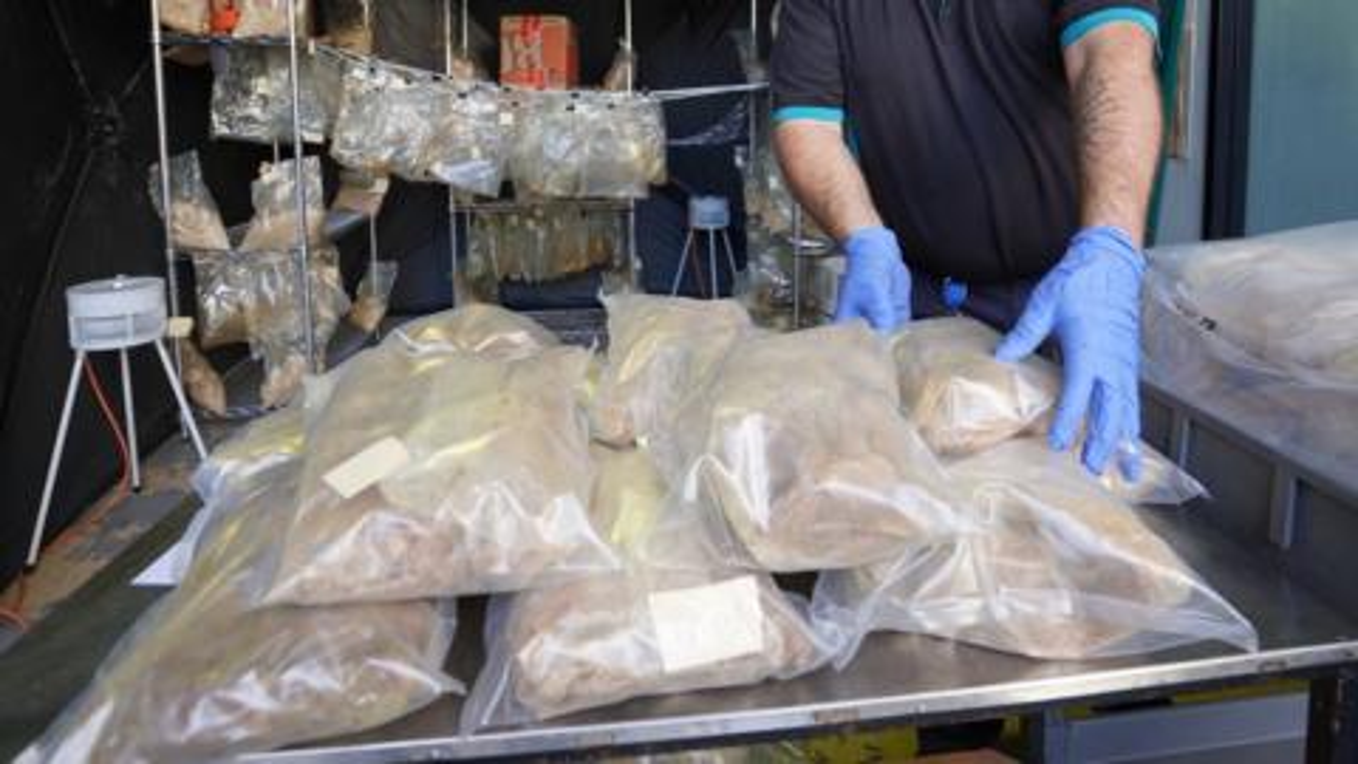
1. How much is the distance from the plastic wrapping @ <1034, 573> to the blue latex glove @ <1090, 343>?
~0.25 metres
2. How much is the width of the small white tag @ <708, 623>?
About 0.07 metres across.
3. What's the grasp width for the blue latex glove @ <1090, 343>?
About 0.12 metres.
